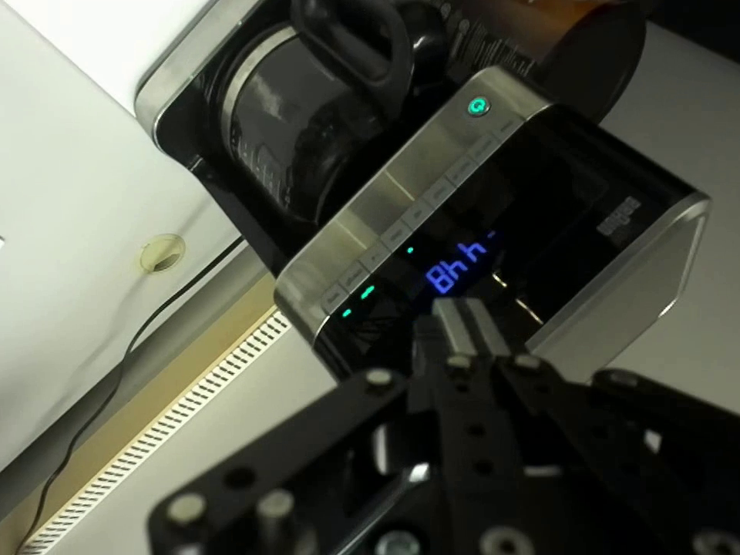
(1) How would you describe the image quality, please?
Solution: Somewhat soft and grainy
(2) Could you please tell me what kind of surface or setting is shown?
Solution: The scene shows a pale, plain surface next to a light-coloured wall.
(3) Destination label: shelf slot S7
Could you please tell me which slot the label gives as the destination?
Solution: S7
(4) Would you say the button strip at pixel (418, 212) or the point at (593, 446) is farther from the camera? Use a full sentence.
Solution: Ranking the button strip at pixel (418, 212) and the point at (593, 446) by depth, the farther comes out as the button strip at pixel (418, 212).
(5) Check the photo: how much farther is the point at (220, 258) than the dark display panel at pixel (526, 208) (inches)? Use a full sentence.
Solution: Relative to the dark display panel at pixel (526, 208), the point at (220, 258) is further back by 21.5 inches.
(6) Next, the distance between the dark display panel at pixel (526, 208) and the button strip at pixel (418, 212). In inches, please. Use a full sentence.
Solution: The Euclidean distance from the dark display panel at pixel (526, 208) to the button strip at pixel (418, 212) measures 2.1 inches.
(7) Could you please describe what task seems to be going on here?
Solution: The gripper seems to be reaching toward the front panel of a coffee maker, perhaps to press a button.
